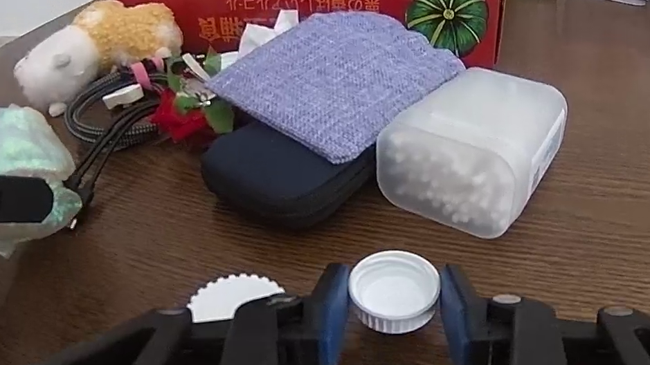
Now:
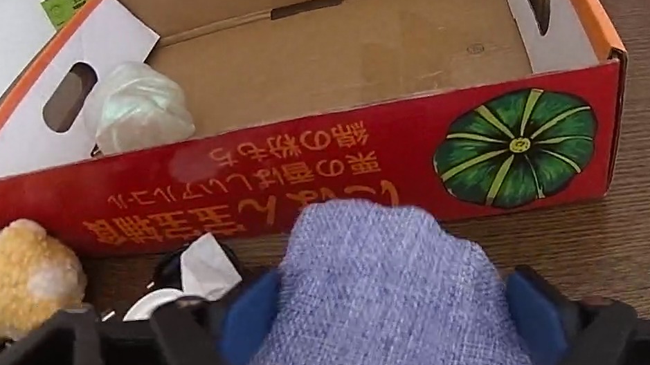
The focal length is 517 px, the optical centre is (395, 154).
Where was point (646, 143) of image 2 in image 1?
[529, 61]
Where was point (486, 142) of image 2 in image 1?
[432, 7]
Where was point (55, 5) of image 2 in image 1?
out of view
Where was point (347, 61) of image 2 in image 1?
hidden
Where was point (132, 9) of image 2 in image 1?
out of view
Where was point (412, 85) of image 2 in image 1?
hidden
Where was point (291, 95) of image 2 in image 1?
hidden
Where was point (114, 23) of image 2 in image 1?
out of view
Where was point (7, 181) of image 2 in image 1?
out of view
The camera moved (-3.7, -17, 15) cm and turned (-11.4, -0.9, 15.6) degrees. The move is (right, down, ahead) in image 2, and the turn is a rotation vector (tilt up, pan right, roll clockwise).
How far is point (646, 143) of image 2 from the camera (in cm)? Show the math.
Same point in image 1: (529, 61)
Lens distortion: too large to triangulate
Depth ≈ 21.7 cm
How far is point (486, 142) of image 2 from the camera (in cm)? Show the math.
Same point in image 1: (432, 7)
Lens distortion: small
With the camera's turn undone = (432, 7) rotated by (11.4, 0.9, -15.6) degrees = (384, -118)
Shift in y = -118 - 142 = -260 px
Pixels from centre = -118 - 154 = -272 px
Depth = (focal length × move down - pixels from centre × move ahead) / shift = (517 × (-17) - (-272) × 15) / (-260) = (-8789 - (-4080)) / (-260) = -4709 / (-260) = 18.1 cm
